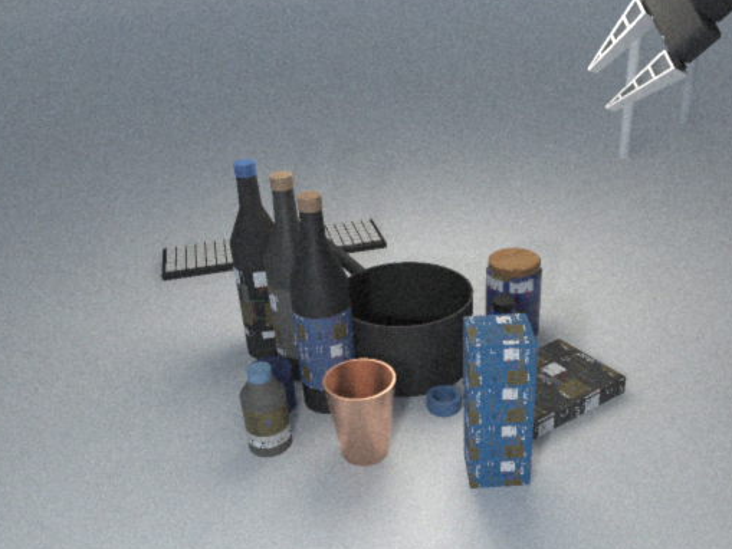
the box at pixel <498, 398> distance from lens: 79 centimeters
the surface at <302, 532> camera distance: 81 centimeters
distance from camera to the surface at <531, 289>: 108 centimeters
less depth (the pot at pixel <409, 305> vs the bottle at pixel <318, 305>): the bottle
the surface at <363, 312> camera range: 115 centimeters
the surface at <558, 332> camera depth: 115 centimeters
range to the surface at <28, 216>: 176 centimeters
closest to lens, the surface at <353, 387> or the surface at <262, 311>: the surface at <353, 387>
